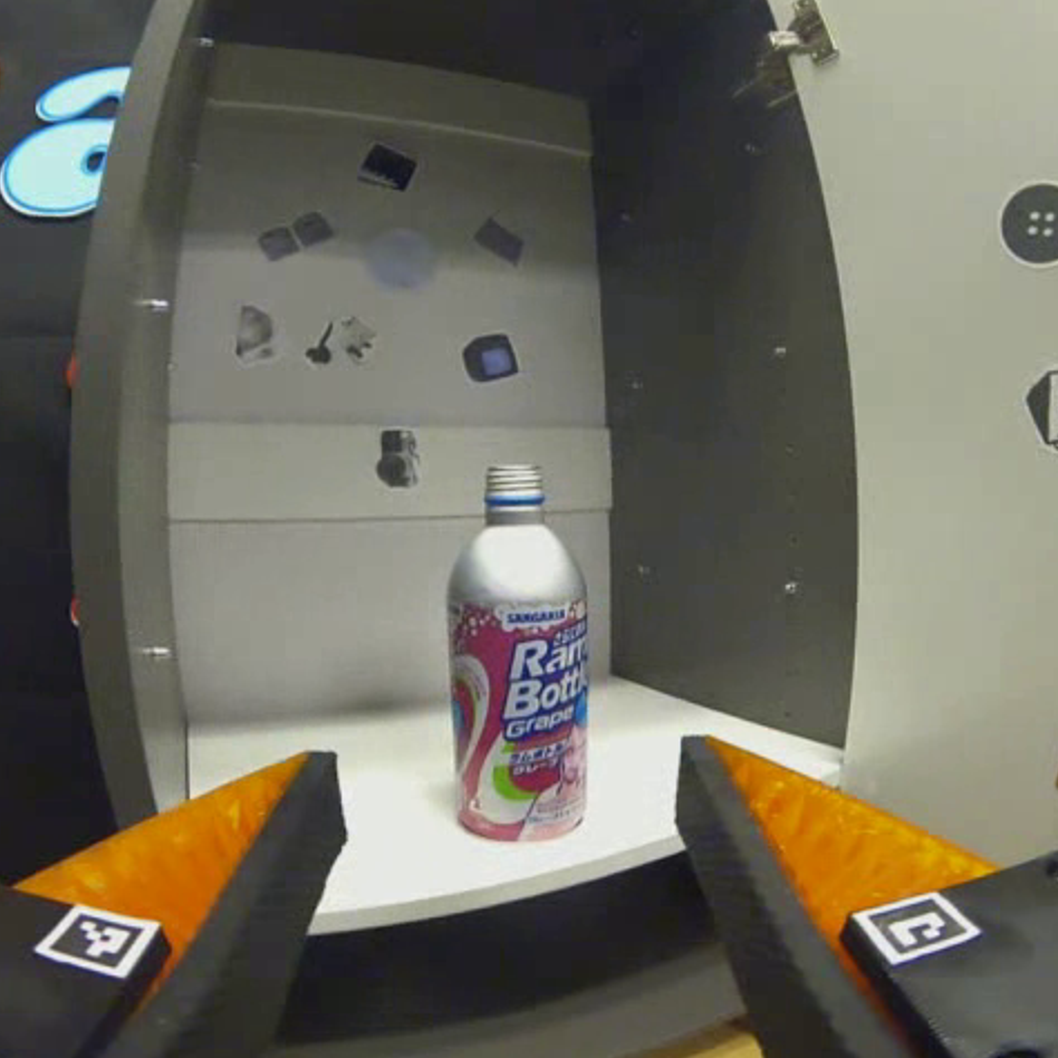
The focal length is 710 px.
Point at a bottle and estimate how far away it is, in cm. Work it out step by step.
Location: (514, 576)
Edges: (451, 652), (588, 652)
Span in pixels = 588 - 451 = 137 px
True span: about 6.0 cm
Distance from the camera = focal length * true span / span in pixels = 710 * 6.0 / 137 = 31.1 cm
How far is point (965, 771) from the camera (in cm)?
25.5
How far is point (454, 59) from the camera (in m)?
0.565
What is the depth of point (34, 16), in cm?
60.6
